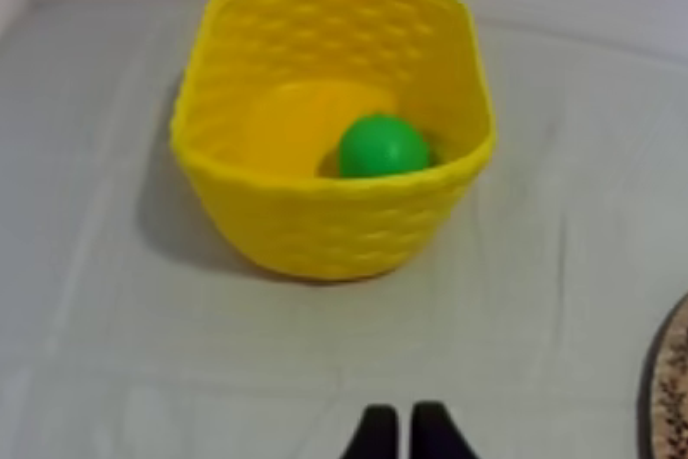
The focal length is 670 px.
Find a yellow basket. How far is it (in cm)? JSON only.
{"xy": [331, 219], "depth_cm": 37.9}
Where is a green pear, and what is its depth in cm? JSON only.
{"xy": [385, 146], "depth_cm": 44.1}
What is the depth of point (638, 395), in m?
0.436
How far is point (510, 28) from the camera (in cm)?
63.0
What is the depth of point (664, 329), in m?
0.463
